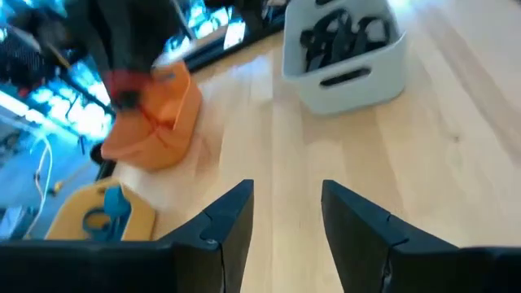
How much space is there between your fingertips and the orange basket near (147, 141)?
[A] 23 cm [B] 35 cm [C] 10 cm [D] 15 cm
Answer: [B]
How far does the TCP still need to travel forward to reach the level of the pale grey basket near (371, 89)?
[A] 22 cm [B] 45 cm
Answer: [A]
need to line up on the pale grey basket near (371, 89), how much each way
[A] left by 12 cm, up by 2 cm [B] right by 12 cm, up by 2 cm
Answer: [B]
